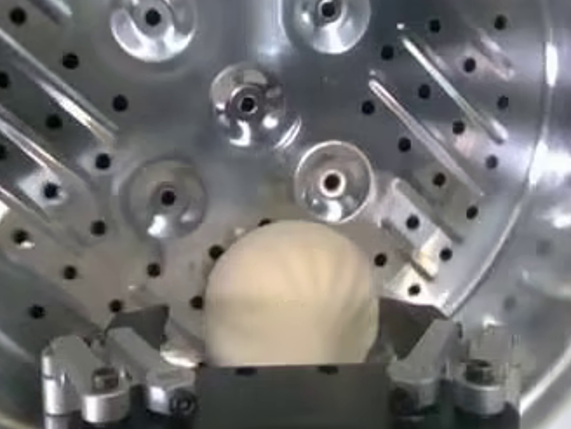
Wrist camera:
**I'd like the distance from the camera to the bun at x=291, y=297. Tell me briefly.**
About 9.4 inches.

**How far is the perforated tray at x=51, y=88 from me, looking through this camera? Tell me briefly.**
Looks like 8.6 inches.

**How far away from the viewer does the spot at x=465, y=100 sit? Tell me briefly.**
10.3 inches, roughly.

**From where this photo was taken, how far away is the spot at x=406, y=18? Tell me briefly.**
Estimated at 9.7 inches.

**What is the Euclidean distance between the perforated tray at x=51, y=88 and the bun at x=291, y=297? Tell me briefly.**
Somewhere around 5.0 inches.

